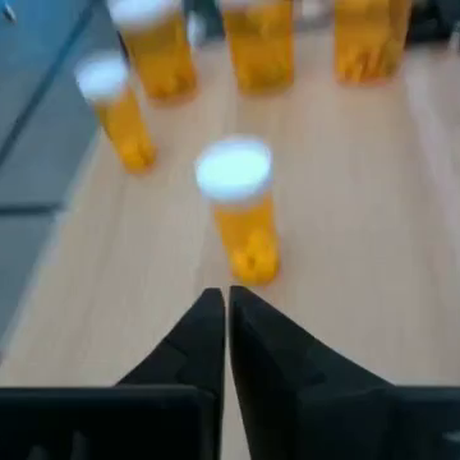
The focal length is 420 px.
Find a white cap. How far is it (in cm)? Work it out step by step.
Pixel: (102, 72)
Endpoints: (76, 81), (128, 70)
Span in the image = √((128 - 76)² + (81 - 70)²) = 53 px
Physical span ≈ 2.7 cm
Distance from the camera = focal length · physical span / span in the image = 420 · 2.7 / 53 = 21.4 cm
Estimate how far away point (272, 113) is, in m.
0.255
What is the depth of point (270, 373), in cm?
6.8
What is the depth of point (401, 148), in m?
0.210
